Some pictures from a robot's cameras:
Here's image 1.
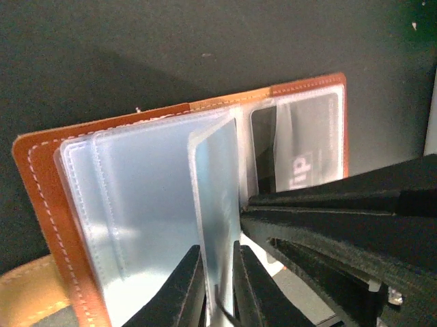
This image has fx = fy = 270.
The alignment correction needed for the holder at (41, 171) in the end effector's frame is 5.6 cm to the left and 3.4 cm up.
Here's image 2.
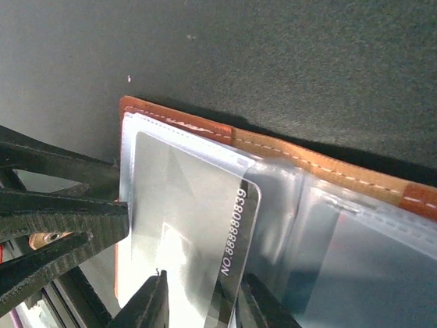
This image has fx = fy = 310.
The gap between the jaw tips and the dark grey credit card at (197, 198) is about 2.9 cm.
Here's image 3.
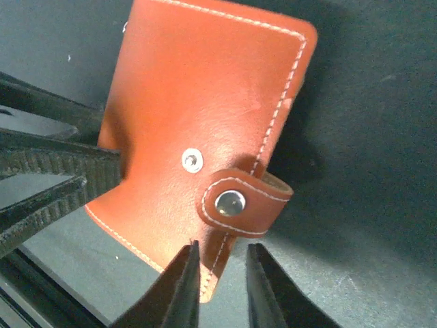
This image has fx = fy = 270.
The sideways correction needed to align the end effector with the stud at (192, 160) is 1.1 cm to the left.
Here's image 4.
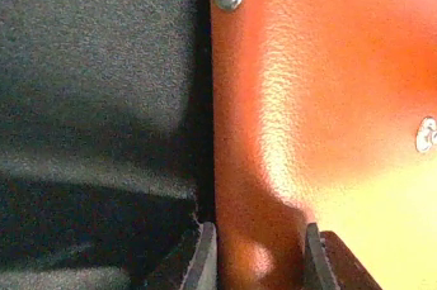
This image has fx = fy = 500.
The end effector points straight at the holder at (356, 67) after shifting 1.9 cm to the right and 3.2 cm up.
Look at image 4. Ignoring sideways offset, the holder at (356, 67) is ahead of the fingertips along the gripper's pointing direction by 1.8 cm.
